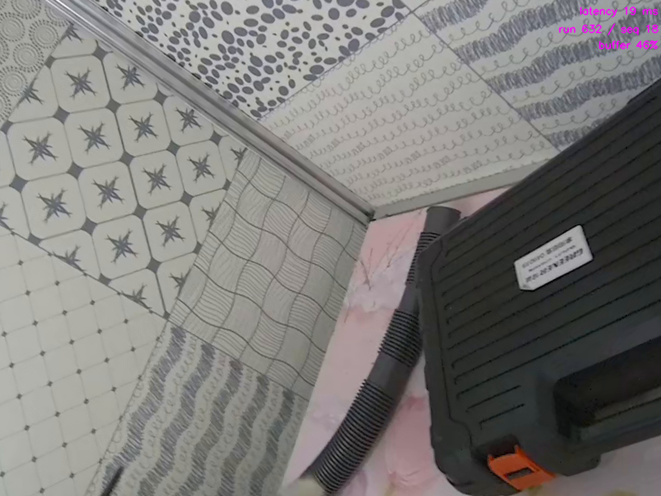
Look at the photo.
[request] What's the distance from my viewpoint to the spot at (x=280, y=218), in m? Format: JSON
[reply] {"estimate_m": 0.966}
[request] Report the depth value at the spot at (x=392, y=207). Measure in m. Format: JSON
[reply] {"estimate_m": 0.996}
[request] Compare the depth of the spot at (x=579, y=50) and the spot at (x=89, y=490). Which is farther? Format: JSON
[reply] {"estimate": "spot at (x=89, y=490)"}
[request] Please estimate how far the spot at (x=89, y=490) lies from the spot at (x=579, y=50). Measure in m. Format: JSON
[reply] {"estimate_m": 0.794}
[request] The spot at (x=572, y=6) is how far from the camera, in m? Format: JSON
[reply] {"estimate_m": 0.547}
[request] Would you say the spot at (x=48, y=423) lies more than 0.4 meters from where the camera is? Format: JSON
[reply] {"estimate": true}
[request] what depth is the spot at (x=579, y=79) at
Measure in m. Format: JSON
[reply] {"estimate_m": 0.623}
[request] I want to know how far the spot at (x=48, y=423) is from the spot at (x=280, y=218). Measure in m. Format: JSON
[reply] {"estimate_m": 0.479}
